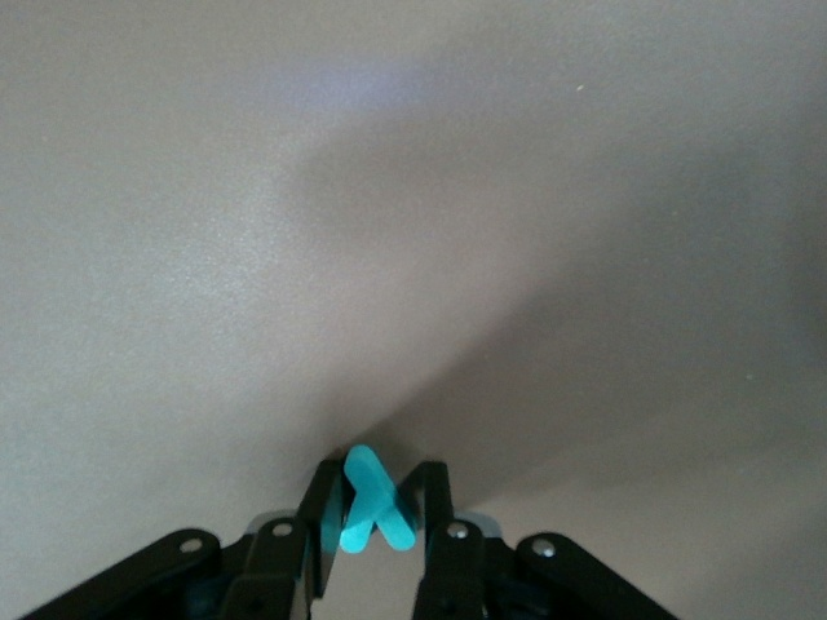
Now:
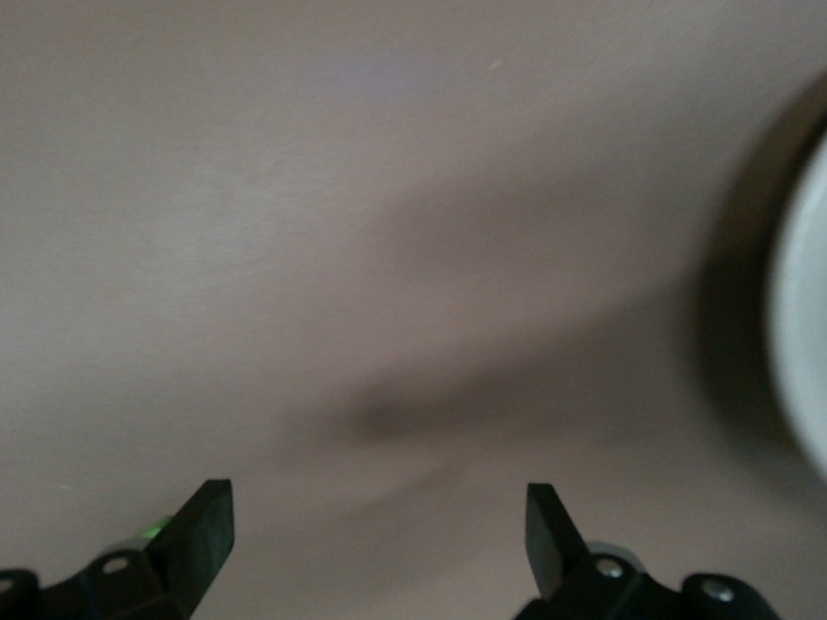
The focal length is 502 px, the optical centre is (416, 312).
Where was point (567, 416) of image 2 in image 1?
[742, 485]
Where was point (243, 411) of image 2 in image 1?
[345, 558]
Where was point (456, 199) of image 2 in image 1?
[565, 258]
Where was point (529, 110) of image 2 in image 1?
[637, 131]
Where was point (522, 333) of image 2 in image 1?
[672, 400]
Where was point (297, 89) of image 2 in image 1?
[343, 165]
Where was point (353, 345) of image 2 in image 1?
[466, 456]
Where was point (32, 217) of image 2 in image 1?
[45, 384]
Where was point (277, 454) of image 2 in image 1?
[395, 599]
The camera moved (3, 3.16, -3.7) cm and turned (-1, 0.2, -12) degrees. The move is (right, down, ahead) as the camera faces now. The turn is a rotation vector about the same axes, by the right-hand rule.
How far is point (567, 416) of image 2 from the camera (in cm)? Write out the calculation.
Match in image 1: (742, 485)
Lens distortion: small
Without the rotation = (742, 485) rotated by (1, -0.2, 12) degrees = (696, 538)
Disparity in x = 696 − 567 = 129 px
Pixels from centre = 696 − 416 = 280 px
Depth = (focal length × move right − pixels from centre × move ahead) ÷ disparity = (502 × 3 − 280 × (-3.7)) ÷ 129 = (1506 − (-1036)) ÷ 129 = 2542 ÷ 129 = 19.7 cm
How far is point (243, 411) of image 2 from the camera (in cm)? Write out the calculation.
Match in image 1: (345, 558)
Lens distortion: small
Without the rotation = (345, 558) rotated by (1, -0.2, 12) degrees = (295, 527)
Disparity in y = 527 − 411 = 116 px
Pixels from centre = 527 − 312 = 215 px
Depth = (focal length × move down − pixels from centre × move ahead) ÷ disparity = (502 × 3.16 − 215 × (-3.7)) ÷ 116 = (1586.32 − (-795.5)) ÷ 116 = 2381.82 ÷ 116 = 20.5 cm
